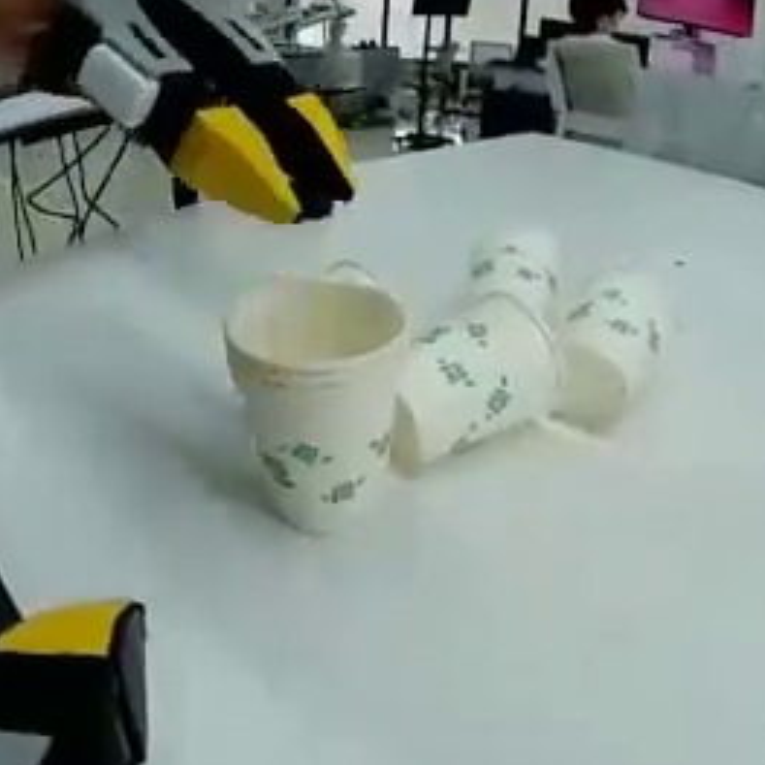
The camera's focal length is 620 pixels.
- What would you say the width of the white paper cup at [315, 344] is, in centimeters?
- Roughly 5.6 centimeters
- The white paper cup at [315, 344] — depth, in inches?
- Roughly 10.6 inches
